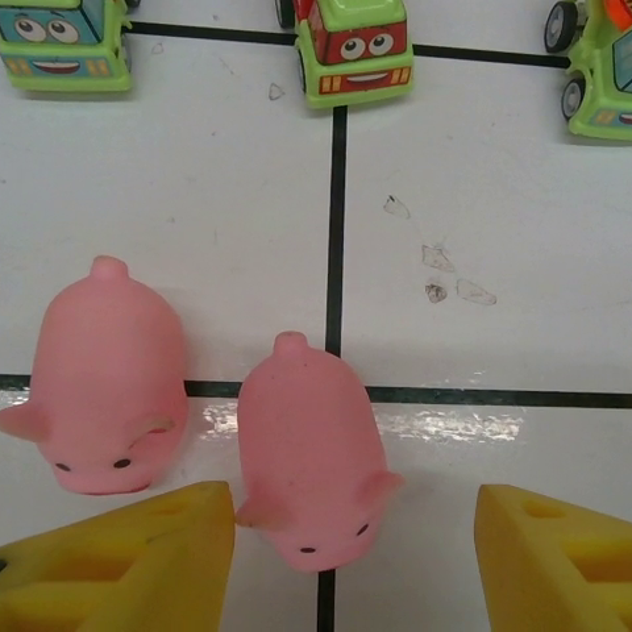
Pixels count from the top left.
For the pink pig at [104, 414], the width is 3.6 centimetres.
The depth at the pink pig at [104, 414] is 10.0 centimetres.
